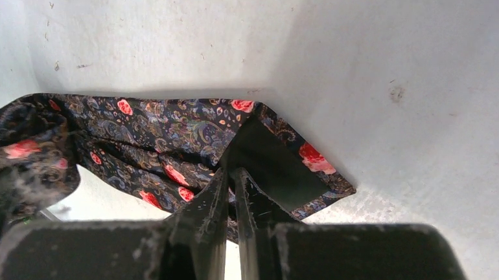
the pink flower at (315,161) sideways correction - right: 3.7 cm
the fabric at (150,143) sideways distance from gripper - left: 4.9 cm
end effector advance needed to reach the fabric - 2.5 cm
